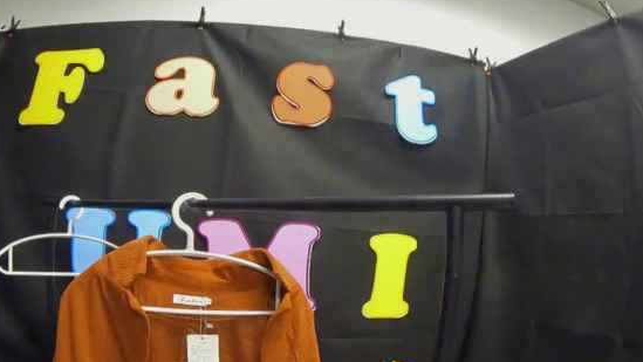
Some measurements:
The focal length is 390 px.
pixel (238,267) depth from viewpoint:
21.8 inches.
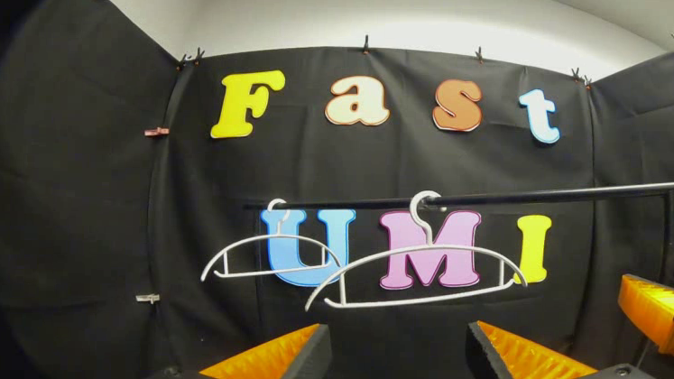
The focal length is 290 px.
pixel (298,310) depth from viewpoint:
36.2 inches.
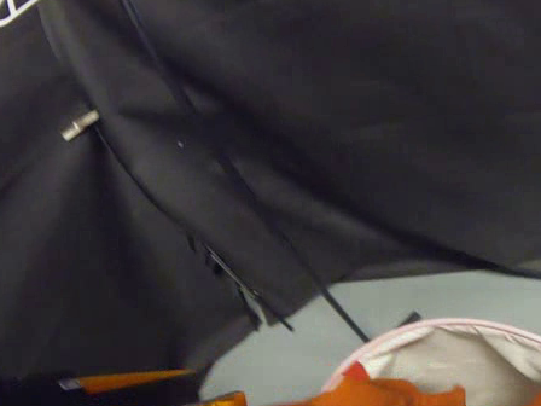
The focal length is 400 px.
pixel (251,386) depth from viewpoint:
51.9 inches.
